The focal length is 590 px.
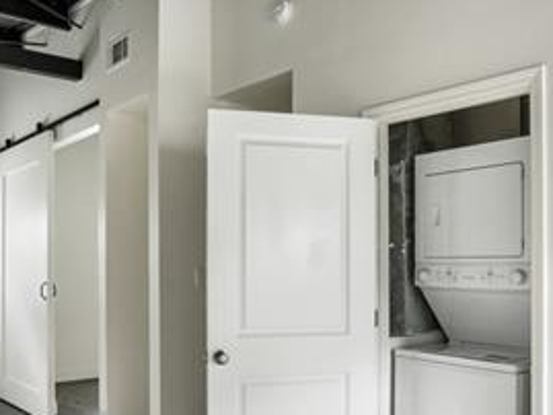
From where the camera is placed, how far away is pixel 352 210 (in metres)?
2.90

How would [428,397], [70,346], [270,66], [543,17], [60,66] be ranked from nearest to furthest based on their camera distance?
[543,17] → [428,397] → [270,66] → [60,66] → [70,346]

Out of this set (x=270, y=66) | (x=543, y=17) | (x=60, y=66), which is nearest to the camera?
(x=543, y=17)

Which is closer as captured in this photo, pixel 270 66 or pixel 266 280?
pixel 266 280

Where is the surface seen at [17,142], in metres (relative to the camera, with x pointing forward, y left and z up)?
(5.67, 2.41, 0.58)

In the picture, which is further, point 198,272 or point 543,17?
point 198,272

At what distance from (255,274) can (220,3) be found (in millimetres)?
2033

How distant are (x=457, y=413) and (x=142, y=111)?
9.68 ft

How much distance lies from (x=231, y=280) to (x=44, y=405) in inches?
128

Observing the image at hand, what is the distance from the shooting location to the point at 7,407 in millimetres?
5637

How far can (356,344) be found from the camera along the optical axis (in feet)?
9.36

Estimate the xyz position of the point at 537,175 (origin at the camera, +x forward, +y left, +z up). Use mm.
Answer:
(2312, -1019, 117)

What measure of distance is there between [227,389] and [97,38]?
3.10m

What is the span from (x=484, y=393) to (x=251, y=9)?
258 centimetres

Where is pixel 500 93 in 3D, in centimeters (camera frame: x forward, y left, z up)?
(246, -92, 46)

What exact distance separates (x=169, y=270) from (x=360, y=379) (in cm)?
147

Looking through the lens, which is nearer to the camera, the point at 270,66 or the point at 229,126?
the point at 229,126

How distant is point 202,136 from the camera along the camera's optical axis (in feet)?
13.1

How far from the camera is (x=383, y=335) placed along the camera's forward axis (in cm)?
293

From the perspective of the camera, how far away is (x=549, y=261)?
2253mm

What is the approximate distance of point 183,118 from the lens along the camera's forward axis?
12.7 ft

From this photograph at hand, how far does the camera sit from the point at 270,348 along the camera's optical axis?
2.78 m

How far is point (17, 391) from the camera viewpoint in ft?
18.4
